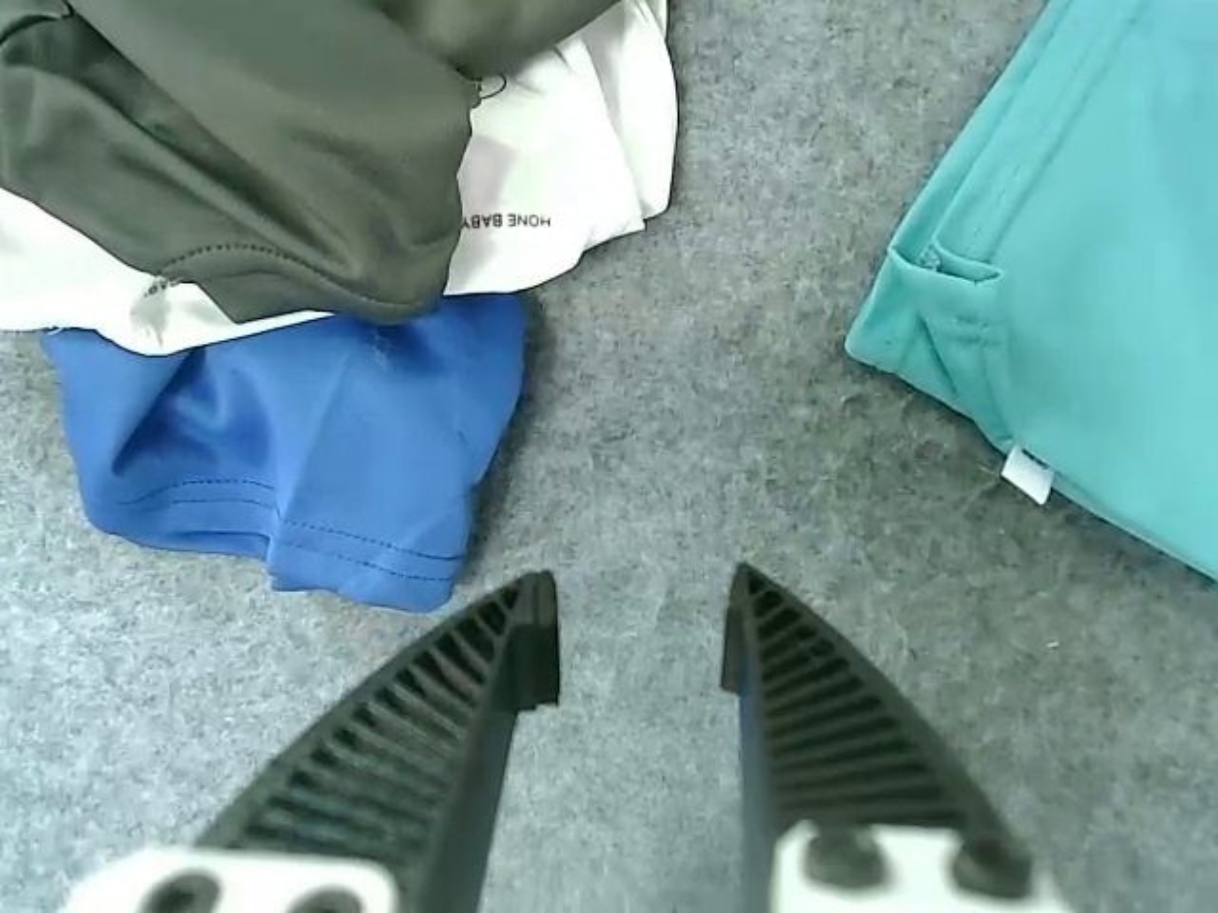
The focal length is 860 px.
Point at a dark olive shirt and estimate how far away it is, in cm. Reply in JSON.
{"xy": [250, 134], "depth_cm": 20.0}
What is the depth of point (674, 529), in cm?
26.6
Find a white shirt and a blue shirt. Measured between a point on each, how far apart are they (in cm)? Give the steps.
White shirt: at (573, 155), depth ≈ 24.9 cm
Blue shirt: at (307, 438), depth ≈ 23.4 cm
Offset across the image ≈ 10.9 cm
Depth offset = 24.9 - 23.4 = 1.5 cm
Total distance = √(offset across the image² + depth offset²) = √(10.9² + 1.5²) = 11.0 cm
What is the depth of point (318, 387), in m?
0.23
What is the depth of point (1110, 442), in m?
0.25
